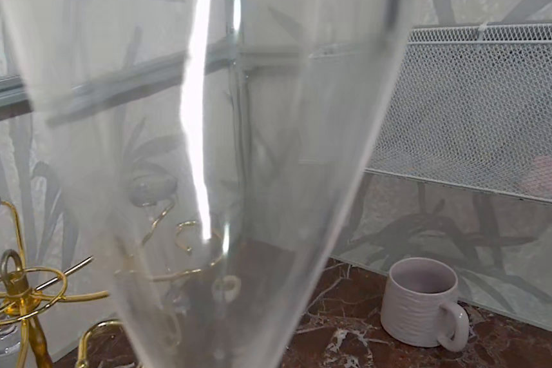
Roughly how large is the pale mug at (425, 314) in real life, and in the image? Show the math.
True span ≈ 12.2 cm
Edges: (421, 346), (432, 260)
Span in the image = sqrt((432 - 421)^2 + (346 - 260)^2) = 87 px
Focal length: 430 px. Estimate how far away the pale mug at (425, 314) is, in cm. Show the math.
Distance = focal length * true span / span in the image = 430 * 12.2 / 87 = 60.3 cm
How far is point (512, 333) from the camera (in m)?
0.628
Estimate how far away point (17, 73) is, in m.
0.591
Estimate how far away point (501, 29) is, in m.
0.570
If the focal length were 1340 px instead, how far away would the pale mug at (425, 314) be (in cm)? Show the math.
Distance = focal length * true span / span in the image = 1340 * 12.2 / 87 = 187.9 cm
